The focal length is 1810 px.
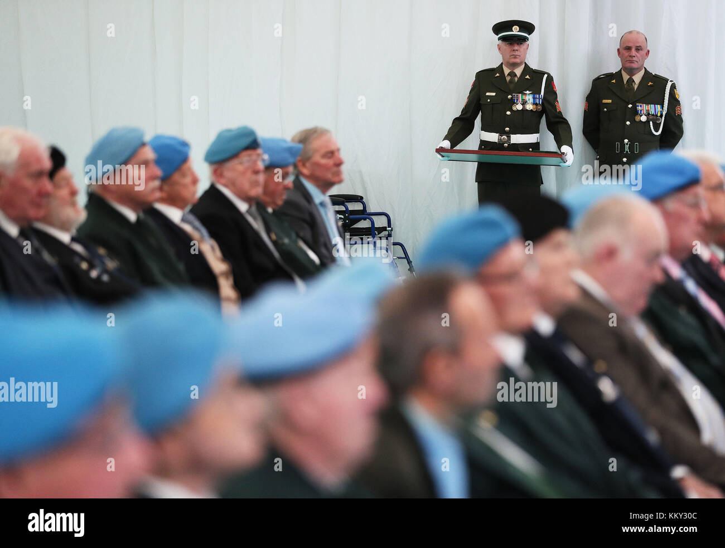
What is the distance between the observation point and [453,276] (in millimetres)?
2873

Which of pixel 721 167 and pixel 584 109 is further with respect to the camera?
pixel 584 109

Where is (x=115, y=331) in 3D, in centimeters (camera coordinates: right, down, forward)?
(-28, 7, 208)

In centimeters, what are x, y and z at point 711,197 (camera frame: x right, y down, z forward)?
(121, -26, 628)

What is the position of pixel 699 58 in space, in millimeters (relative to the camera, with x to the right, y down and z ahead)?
(2925, -1875, 15687)

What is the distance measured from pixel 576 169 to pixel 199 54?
3642 mm

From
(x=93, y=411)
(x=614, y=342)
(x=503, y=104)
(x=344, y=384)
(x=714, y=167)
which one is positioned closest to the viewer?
(x=93, y=411)

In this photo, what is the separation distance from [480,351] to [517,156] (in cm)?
1113

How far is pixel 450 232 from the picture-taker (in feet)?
11.0

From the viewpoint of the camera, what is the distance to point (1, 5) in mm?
17016

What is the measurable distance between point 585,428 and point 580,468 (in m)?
0.18

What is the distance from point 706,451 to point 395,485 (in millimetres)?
1907

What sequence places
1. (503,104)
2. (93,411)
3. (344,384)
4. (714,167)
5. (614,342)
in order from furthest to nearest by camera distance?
(503,104) → (714,167) → (614,342) → (344,384) → (93,411)

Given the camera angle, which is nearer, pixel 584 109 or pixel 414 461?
pixel 414 461

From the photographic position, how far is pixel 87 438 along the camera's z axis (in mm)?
1927

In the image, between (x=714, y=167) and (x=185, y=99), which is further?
(x=185, y=99)

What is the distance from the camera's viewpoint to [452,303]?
9.11 ft

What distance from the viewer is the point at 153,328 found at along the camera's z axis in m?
2.05

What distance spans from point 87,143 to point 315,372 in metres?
15.1

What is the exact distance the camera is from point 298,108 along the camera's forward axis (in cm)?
1683

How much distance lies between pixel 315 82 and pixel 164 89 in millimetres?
1429

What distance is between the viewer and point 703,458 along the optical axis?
433 centimetres

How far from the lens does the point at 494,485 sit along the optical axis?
297 cm
